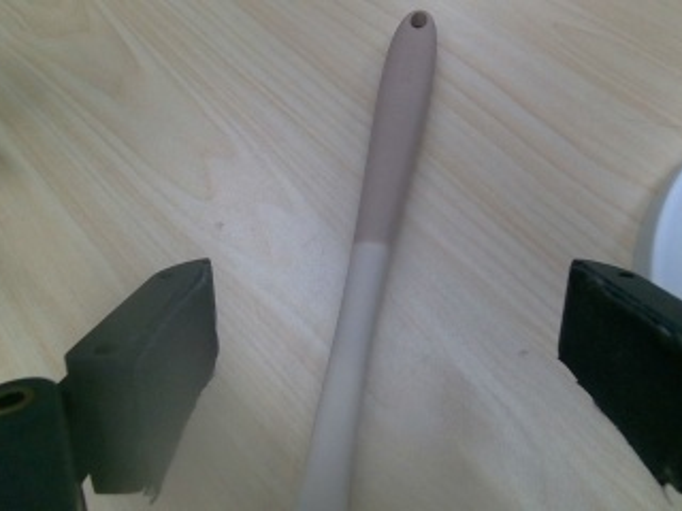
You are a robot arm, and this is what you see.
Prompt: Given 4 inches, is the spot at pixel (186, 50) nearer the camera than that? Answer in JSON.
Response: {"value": false}

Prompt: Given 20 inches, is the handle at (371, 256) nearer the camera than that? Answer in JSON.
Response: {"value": true}

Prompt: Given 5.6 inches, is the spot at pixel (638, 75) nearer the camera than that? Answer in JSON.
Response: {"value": false}

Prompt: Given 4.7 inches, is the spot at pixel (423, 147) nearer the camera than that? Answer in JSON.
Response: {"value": false}

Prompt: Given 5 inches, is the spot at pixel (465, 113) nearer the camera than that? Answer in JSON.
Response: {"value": false}

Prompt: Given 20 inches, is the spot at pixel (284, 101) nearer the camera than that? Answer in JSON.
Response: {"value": true}

